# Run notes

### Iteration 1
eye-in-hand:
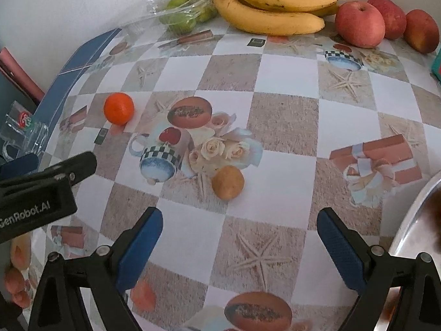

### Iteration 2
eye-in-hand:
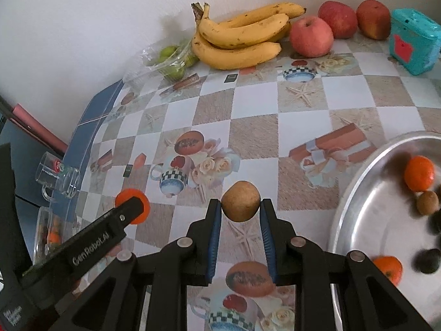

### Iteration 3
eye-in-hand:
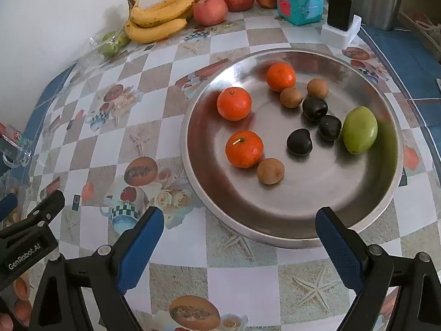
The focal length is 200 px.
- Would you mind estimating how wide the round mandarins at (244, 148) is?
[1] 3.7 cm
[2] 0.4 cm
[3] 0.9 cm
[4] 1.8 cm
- 1
